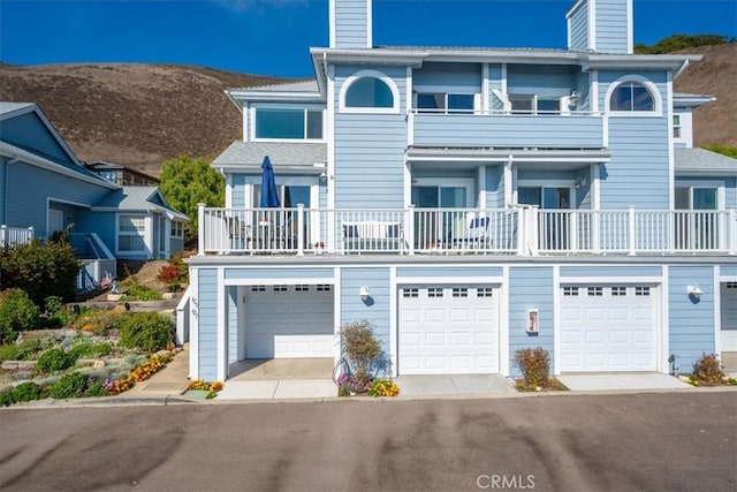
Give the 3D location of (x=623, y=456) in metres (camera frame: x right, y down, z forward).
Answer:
(3.53, 2.92, 5.77)

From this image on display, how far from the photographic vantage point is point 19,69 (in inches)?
2844

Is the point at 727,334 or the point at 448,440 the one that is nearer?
the point at 448,440

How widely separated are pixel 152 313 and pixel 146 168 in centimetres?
4685

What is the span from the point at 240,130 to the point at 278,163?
62290 mm

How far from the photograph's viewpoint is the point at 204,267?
28.9 ft

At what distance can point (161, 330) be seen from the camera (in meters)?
11.0

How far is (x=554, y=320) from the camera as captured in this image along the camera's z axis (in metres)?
9.10

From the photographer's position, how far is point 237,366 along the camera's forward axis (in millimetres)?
9922

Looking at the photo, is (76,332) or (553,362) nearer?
(553,362)

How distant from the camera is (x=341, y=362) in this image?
8.83 metres

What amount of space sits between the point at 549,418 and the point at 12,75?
300 feet

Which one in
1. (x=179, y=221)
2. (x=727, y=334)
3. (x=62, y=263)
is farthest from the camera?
(x=179, y=221)

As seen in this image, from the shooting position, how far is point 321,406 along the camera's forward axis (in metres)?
7.69

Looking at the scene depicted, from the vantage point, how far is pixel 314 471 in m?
5.43

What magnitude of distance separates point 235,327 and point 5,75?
84.1 m

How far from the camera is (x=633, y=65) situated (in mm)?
11883

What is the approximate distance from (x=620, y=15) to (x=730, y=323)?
31.5ft

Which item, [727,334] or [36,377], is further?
[727,334]

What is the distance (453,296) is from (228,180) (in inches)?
283

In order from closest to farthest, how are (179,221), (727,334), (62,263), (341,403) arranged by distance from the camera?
(341,403) < (727,334) < (62,263) < (179,221)

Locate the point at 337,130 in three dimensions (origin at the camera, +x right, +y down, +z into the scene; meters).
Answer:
(-0.84, -3.17, 11.47)

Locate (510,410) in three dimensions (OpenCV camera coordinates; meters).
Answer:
(2.52, 2.92, 7.39)
